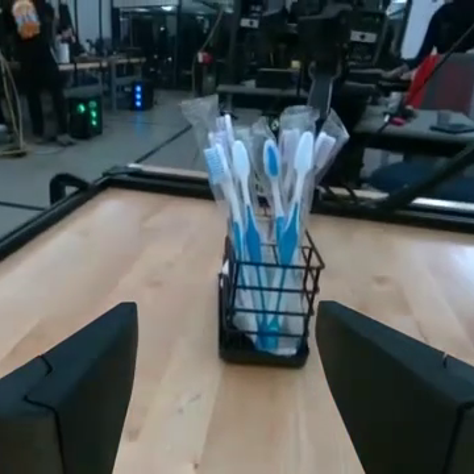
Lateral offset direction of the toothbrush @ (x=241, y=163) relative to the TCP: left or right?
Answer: Right.
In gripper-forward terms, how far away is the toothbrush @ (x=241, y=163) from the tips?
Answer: 24.9 centimetres.
